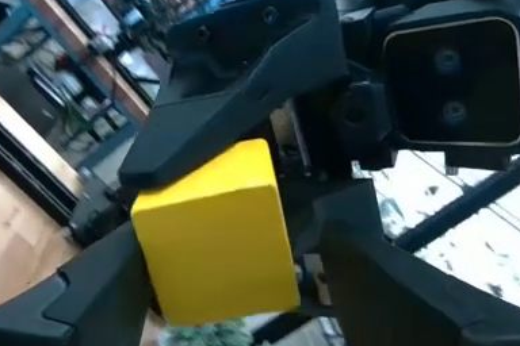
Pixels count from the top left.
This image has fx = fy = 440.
**Question:** What up/down adjustment of the end effector, in its own frame, centers it on the yellow block near <210, 231>?
**Answer:** up: 8 millimetres

**Question:** How far away does the yellow block near <210, 231> sit from the point where this was shot?
A: 97 millimetres
B: 178 millimetres
**Answer:** A

**Question:** Work out how far left or right the yellow block near <210, 231> is from the claw.
**Answer:** left: 9 millimetres

